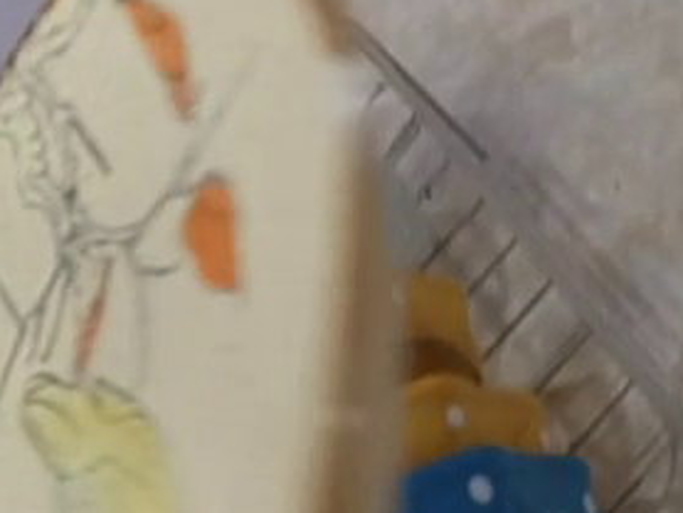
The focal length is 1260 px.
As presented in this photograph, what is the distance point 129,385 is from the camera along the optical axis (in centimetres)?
18.5

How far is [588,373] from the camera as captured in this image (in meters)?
0.471

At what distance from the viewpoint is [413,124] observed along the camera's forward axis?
1.983 feet

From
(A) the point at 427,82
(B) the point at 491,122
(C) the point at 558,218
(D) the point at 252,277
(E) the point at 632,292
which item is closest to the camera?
(D) the point at 252,277

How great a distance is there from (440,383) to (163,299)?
0.175 m

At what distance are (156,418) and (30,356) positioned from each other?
0.055 m

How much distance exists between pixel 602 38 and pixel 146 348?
39.1 cm

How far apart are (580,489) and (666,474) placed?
101 millimetres

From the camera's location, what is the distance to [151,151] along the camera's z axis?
0.625 ft

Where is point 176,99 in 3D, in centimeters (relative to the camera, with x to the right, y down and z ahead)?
(-2.4, -2.3, 18.4)

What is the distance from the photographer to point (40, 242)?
0.740ft

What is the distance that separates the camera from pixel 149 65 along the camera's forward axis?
194 millimetres

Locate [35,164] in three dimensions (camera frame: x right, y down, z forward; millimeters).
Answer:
(-58, -17, 233)

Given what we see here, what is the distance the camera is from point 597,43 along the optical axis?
20.88 inches

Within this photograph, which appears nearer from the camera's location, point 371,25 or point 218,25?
point 218,25

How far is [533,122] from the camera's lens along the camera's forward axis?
0.544m

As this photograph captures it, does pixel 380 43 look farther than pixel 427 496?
Yes
